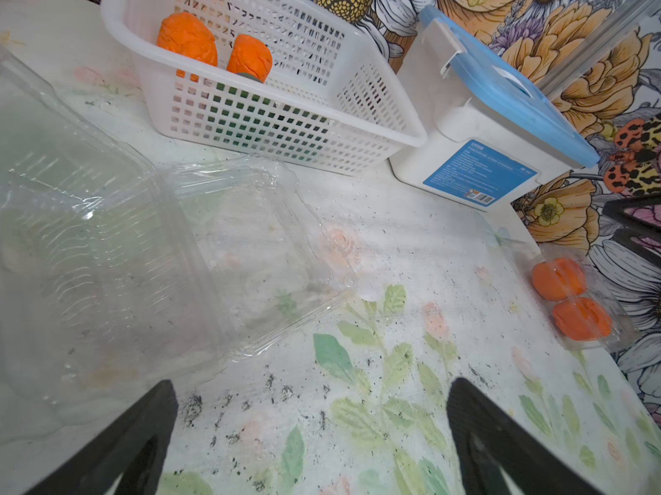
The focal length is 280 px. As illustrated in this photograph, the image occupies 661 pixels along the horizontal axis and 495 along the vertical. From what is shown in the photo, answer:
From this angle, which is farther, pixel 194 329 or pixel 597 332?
pixel 597 332

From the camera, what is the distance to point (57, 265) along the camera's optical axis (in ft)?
0.608

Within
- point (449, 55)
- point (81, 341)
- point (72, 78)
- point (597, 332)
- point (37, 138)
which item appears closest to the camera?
point (81, 341)

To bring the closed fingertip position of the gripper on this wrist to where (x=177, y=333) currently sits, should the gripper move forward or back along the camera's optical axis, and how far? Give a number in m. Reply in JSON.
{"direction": "forward", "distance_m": 0.108}

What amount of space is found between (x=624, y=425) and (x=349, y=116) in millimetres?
597

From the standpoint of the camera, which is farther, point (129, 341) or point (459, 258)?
point (459, 258)

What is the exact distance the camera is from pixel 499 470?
0.084m

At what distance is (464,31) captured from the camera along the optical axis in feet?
1.597

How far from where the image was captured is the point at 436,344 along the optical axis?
338 mm

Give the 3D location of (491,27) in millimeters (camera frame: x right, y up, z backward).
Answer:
(309, 397, -542)

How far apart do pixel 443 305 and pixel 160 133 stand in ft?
1.274

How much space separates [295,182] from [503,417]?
31.1 cm

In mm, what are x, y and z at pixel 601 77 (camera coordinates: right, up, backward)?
(588, 347, -628)

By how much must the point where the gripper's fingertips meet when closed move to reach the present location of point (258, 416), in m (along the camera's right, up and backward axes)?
(-0.048, -0.069, -0.110)

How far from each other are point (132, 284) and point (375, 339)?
22.5 centimetres

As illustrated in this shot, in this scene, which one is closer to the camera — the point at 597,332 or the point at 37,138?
the point at 37,138

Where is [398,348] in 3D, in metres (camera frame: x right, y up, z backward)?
(0.071, -0.101, -0.304)

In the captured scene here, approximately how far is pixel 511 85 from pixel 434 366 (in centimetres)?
40.3

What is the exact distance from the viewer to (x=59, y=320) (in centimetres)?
17.3

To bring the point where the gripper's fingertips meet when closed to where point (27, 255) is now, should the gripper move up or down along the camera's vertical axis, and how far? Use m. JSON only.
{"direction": "up", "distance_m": 0.043}

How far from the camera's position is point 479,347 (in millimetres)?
372

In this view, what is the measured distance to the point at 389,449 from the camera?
24.6cm

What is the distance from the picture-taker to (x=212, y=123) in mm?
278

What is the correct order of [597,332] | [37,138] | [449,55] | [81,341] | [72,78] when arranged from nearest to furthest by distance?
[81,341]
[37,138]
[72,78]
[449,55]
[597,332]

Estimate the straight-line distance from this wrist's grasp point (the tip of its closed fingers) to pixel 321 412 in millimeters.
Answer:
156

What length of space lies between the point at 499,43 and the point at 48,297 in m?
0.787

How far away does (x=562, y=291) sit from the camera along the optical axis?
0.479 meters
